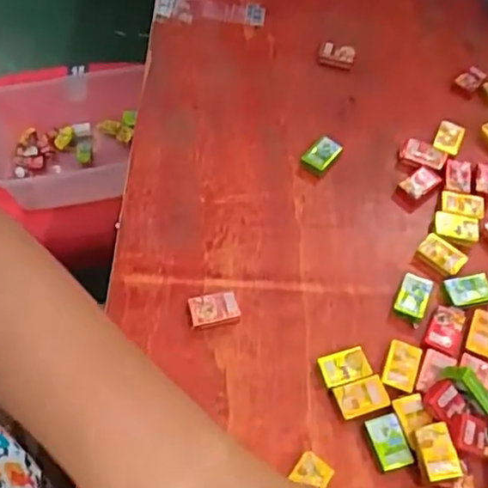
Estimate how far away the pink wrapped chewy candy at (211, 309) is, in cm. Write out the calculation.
Opposite edges: (189, 314), (238, 303)
True span ≈ 2.7 cm
Span in pixels = sqrt((238 - 189)^2 + (314 - 303)^2) = 50 px
Focal length ≈ 620 px
Depth = focal length * true span / span in pixels = 620 * 2.7 / 50 = 33.5 cm
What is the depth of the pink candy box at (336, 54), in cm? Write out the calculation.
Opposite edges: (318, 50), (355, 58)
True span ≈ 2.7 cm
Span in pixels = sqrt((355 - 318)^2 + (58 - 50)^2) = 38 px
Depth = focal length * true span / span in pixels = 620 * 2.7 / 38 = 44.1 cm
